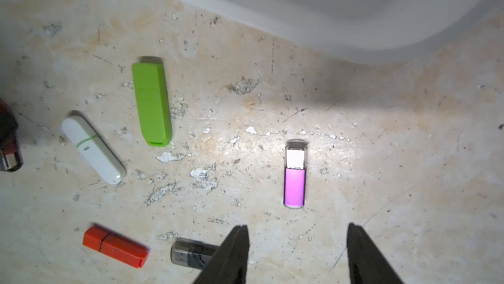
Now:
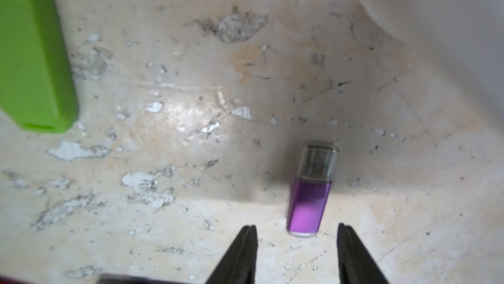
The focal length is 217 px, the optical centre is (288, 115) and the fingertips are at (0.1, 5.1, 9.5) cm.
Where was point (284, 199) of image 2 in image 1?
[281, 183]
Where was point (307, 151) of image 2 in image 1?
[289, 151]
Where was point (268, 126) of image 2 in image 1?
[265, 137]
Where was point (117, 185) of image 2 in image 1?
[188, 176]
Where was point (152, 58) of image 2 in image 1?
[205, 105]
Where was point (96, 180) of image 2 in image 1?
[177, 173]
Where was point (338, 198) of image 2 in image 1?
[315, 182]
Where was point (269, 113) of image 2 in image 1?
[265, 129]
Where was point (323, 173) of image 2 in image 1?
[300, 164]
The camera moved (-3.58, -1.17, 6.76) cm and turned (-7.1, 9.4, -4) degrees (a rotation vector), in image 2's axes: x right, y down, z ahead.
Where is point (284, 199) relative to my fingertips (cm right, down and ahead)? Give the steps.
Same point in image 1: (281, 183)
Lens distortion: small
Without the rotation = (281, 183) rotated by (7.1, -9.4, 4) degrees = (242, 154)
Disparity in y = 154 - 199 = -45 px
Pixels from centre = 154 - 115 = 39 px
Depth = (focal length × move down - pixels from centre × move ahead) / disparity = (217 × (-1.17) - 39 × 6.76) / (-45) = (-253.89 - 263.64) / (-45) = -517.53 / (-45) = 11.5 cm
Right of the camera ≈ -0.2 cm
Down from the camera ≈ 4.1 cm
Offset = (right, down, depth) - fingertips = (-0.2, 4.1, 11.5) - (0.1, 5.1, 9.5) = (-0.3, -1.0, 2.0) cm
Between the fingers? no
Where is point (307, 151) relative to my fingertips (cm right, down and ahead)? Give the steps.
Same point in image 1: (289, 151)
Lens distortion: small
Without the rotation = (289, 151) rotated by (7.1, -9.4, 4) degrees = (252, 123)
Disparity in x = 252 - 307 = -55 px
Pixels from centre = 252 - 288 = -36 px
Depth = (focal length × move right - pixels from centre × move ahead) / disparity = (217 × (-3.58) - (-36) × 6.76) / (-55) = (-776.86 - (-243.36)) / (-55) = -533.5 / (-55) = 9.7 cm
Right of the camera = (x - centre x) × depth / focal length = (307 - 288) × 9.7 / 217 = 0.8 cm
Down from the camera = (y - centre y) × depth / focal length = (151 - 115) × 9.7 / 217 = 1.6 cm
Offset = (right, down, depth) - fingertips = (0.8, 1.6, 9.7) - (0.1, 5.1, 9.5) = (0.7, -3.5, 0.2) cm
Between the fingers? no
